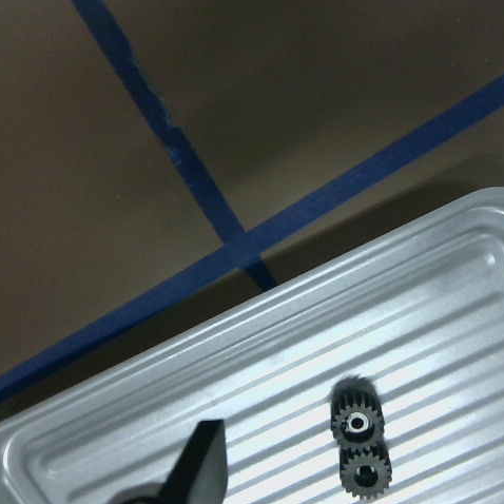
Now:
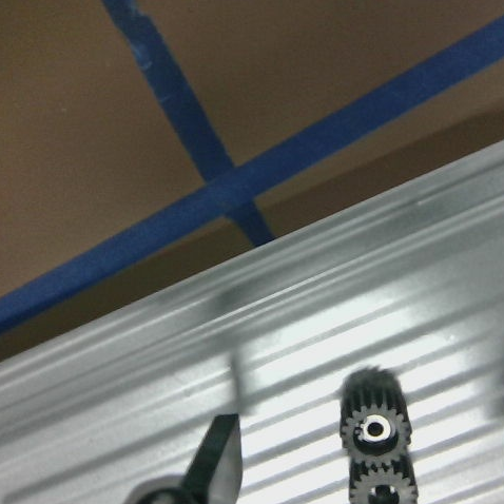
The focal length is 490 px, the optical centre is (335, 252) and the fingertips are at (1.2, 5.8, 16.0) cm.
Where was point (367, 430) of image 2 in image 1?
[351, 424]
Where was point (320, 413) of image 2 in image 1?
[315, 414]
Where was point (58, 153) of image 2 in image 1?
[113, 229]
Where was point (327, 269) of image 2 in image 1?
[316, 304]
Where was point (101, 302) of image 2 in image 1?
[148, 335]
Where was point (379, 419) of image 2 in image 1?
[359, 415]
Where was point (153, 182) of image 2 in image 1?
[184, 246]
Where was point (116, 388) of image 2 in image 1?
[158, 402]
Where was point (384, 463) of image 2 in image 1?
[365, 448]
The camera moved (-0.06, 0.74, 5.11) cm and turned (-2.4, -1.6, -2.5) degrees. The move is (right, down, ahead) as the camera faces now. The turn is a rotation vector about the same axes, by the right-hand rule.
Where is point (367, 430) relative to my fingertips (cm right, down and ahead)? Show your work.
Match in image 1: (351, 424)
Lens distortion: small
Without the rotation = (351, 424) rotated by (2.4, 1.6, 2.5) degrees = (357, 402)
Disparity in y = 402 - 430 = -28 px
Pixels from centre = 402 - 252 = 150 px
Depth = (focal length * move down - pixels from centre * move ahead) / disparity = (490 * 0.74 - 150 * 5.11) / (-28) = (362.6 - 766.5) / (-28) = -403.9 / (-28) = 14.4 cm
Right of the camera = (x - centre x) * depth / focal length = (367 - 335) * 14.4 / 490 = 0.9 cm
Down from the camera = (y - centre y) * depth / focal length = (430 - 252) * 14.4 / 490 = 5.2 cm
From the fingertips = (right, down, depth) - fingertips = (0.9, 5.2, 14.4) - (1.2, 5.8, 16.0) = (-0.3, -0.6, -1.6) cm
Between the fingers? yes
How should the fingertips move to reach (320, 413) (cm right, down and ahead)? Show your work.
Match in image 1: (315, 414)
Lens distortion: small
Without the rotation = (315, 414) rotated by (2.4, 1.6, 2.5) degrees = (322, 391)
Disparity in y = 391 - 413 = -22 px
Pixels from centre = 391 - 252 = 139 px
Depth = (focal length * move down - pixels from centre * move ahead) / disparity = (490 * 0.74 - 139 * 5.11) / (-22) = (362.6 - 710.29) / (-22) = -347.69 / (-22) = 15.8 cm
Right of the camera = (x - centre x) * depth / focal length = (320 - 335) * 15.8 / 490 = -0.5 cm
Down from the camera = (y - centre y) * depth / focal length = (413 - 252) * 15.8 / 490 = 5.2 cm
From the fingertips = (right, down, depth) - fingertips = (-0.5, 5.2, 15.8) - (1.2, 5.8, 16.0) = (-1.7, -0.6, -0.2) cm
Between the fingers? yes
